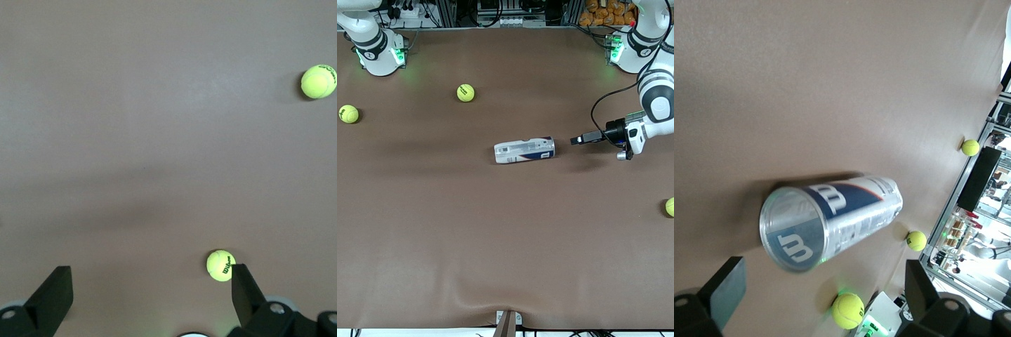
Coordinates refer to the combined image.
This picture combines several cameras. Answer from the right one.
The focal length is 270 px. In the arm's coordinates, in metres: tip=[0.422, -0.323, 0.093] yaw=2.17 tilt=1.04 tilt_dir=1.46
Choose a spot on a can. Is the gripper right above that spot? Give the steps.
Can: at (827, 221)
Going straight down, the gripper lands at: (724, 201)
Gap right in the image: about 0.053 m
Gap up in the image: about -0.032 m
Image right, in the arm's axes = (cos(yaw), sin(yaw)) = (cos(2.17), sin(2.17)) = (-0.564, 0.826)
Image up, in the arm's axes = (-sin(yaw), cos(yaw)) = (-0.826, -0.564)
Move = gap right * image right + gap up * image up = 0.053 * (-0.564, 0.826) + (-0.032) * (-0.826, -0.564) = (-0.003, 0.062) m
Goal = tip + move = (0.422, -0.323) + (-0.003, 0.062) = (0.419, -0.261) m
Length of the move = sqrt((-0.003)^2 + 0.062^2) = 0.062 m
Lined up (within 0.02 m)? 0.062 >= 0.02, so no
